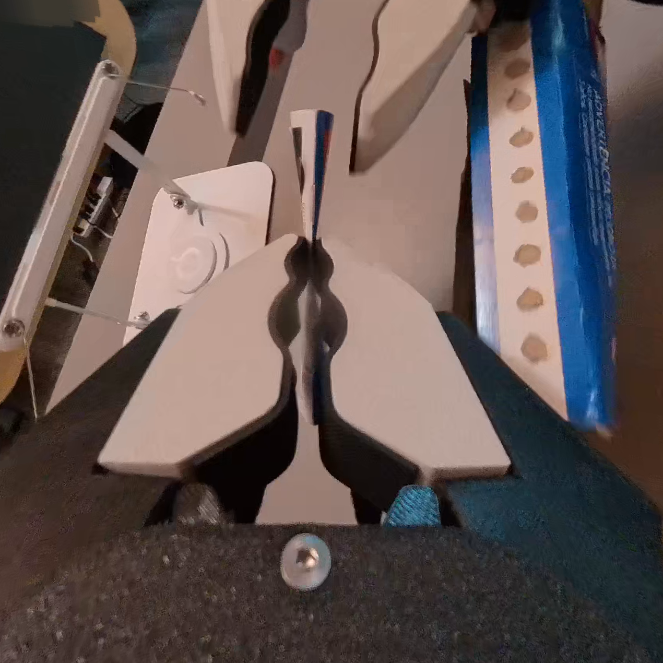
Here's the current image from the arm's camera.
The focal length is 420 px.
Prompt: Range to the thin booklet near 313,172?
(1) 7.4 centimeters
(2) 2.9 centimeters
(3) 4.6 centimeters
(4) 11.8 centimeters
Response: (4) 11.8 centimeters

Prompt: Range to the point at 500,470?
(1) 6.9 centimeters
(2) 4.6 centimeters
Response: (1) 6.9 centimeters

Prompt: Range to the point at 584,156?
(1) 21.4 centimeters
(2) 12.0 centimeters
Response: (2) 12.0 centimeters

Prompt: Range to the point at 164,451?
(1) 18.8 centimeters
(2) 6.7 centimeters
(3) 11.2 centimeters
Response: (2) 6.7 centimeters

